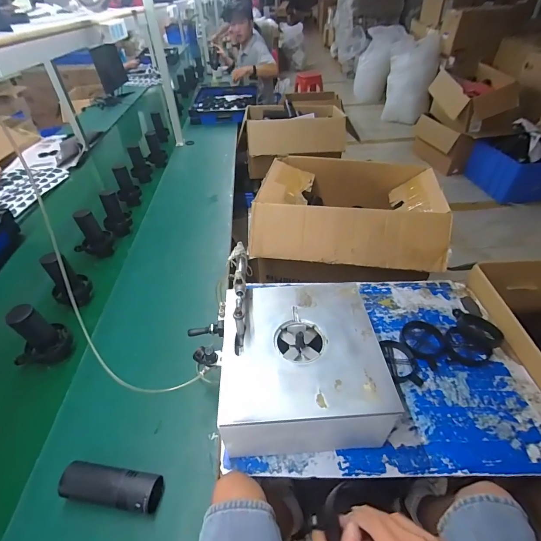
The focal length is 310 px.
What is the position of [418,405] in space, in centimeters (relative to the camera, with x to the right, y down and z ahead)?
(31.7, 28.8, 66.7)

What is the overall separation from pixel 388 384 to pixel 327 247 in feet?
1.775

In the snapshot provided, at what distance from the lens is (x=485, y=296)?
864 millimetres

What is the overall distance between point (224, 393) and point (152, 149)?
143.5 centimetres

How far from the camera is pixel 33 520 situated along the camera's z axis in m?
0.524

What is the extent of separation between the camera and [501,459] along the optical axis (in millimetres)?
582

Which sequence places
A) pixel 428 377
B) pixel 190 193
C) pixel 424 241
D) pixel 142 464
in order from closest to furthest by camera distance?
1. pixel 142 464
2. pixel 428 377
3. pixel 424 241
4. pixel 190 193

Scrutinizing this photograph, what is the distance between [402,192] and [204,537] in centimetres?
128.1

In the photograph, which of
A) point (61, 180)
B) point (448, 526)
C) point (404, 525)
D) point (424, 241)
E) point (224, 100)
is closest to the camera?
point (404, 525)

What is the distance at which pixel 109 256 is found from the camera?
3.542 ft

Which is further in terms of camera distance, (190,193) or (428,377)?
(190,193)

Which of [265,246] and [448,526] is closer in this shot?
[448,526]

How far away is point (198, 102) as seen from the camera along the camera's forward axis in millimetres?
2348

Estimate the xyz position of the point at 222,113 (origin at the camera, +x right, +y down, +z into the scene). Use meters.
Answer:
(-0.328, -1.080, 2.115)

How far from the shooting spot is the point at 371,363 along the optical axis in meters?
0.566

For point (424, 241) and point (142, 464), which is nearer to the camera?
point (142, 464)

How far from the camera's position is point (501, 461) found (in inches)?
22.87

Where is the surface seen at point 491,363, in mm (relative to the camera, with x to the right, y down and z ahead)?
(523, 219, 739)

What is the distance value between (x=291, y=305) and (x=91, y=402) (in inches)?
18.56

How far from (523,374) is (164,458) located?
0.803 meters

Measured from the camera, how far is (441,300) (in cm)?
88.1

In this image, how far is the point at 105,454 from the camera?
23.84 inches

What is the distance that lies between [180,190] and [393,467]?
126.2cm
